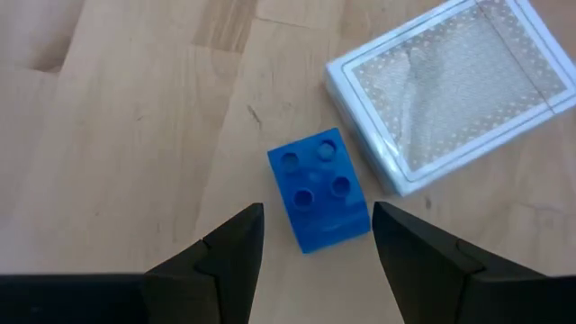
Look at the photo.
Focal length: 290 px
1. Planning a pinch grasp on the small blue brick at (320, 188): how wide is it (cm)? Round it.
3 centimeters.
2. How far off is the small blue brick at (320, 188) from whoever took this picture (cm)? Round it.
12 centimeters.
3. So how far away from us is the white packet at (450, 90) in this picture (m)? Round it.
0.12 meters.
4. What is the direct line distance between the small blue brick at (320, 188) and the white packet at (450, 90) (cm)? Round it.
7 centimeters.
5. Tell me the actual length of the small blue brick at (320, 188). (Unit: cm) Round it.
5 centimeters.
